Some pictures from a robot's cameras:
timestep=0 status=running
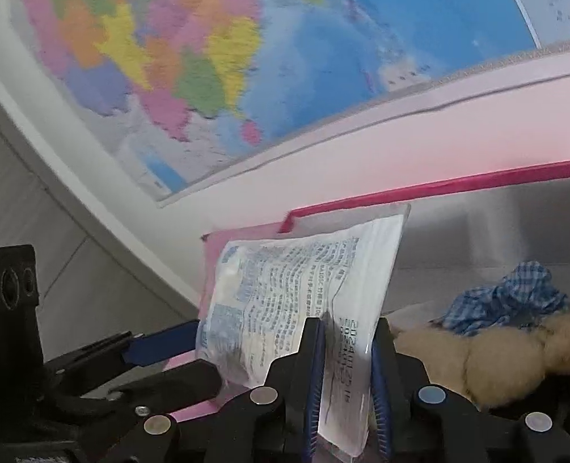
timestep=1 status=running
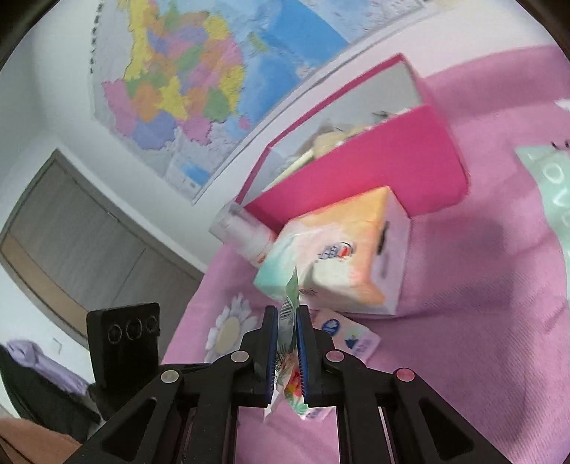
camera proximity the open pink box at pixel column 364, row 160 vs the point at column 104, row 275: open pink box at pixel column 364, row 160
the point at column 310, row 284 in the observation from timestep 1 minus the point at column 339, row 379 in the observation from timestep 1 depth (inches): 4
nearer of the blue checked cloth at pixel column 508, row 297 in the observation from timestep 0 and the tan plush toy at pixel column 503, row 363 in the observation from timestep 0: tan plush toy
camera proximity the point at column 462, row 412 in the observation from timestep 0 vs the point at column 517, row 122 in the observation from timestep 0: point at column 462, row 412 in the observation from timestep 0
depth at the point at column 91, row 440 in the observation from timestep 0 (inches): 4
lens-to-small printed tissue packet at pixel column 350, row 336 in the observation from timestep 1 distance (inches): 5
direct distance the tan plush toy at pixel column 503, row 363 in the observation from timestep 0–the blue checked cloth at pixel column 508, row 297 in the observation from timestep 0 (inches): 3
